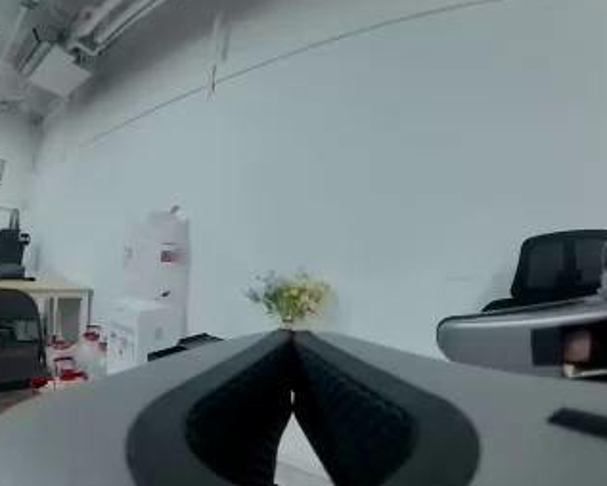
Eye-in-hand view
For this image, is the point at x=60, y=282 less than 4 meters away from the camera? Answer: Yes
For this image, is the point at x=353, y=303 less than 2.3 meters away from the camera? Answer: Yes
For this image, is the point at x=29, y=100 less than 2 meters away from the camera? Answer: No
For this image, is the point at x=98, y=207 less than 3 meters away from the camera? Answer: Yes
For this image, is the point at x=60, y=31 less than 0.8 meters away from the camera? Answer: No
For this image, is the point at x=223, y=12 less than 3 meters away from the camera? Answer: Yes
